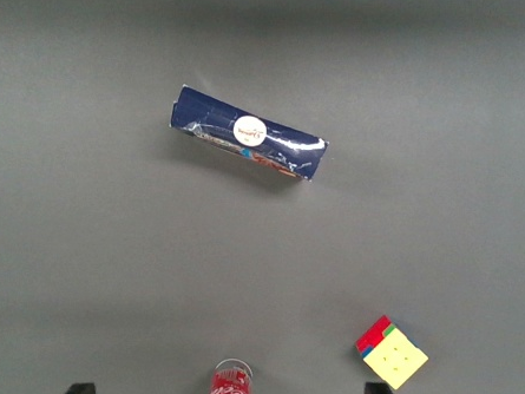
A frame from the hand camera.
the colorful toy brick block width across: 75 mm
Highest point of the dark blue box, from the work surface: 127 mm
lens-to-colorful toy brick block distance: 554 mm
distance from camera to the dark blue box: 453 mm
